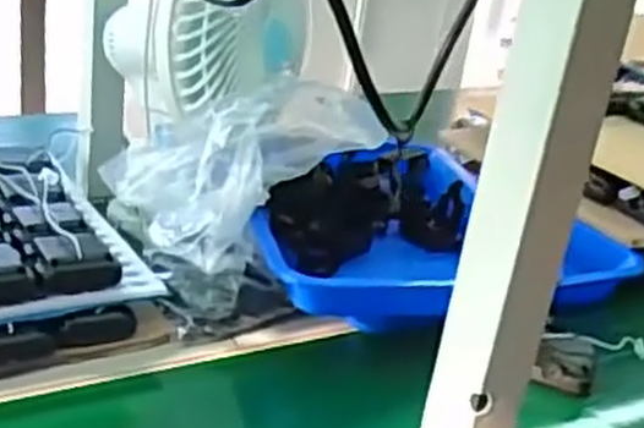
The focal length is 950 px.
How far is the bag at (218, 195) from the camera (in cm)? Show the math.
Edge pixels: (151, 267), (364, 100)
Physical span ≈ 24.3 cm
Apparent span = √((364 - 151)² + (267 - 100)²) = 271 px
Distance = focal length · physical span / apparent span = 950 · 24.3 / 271 = 85.2 cm
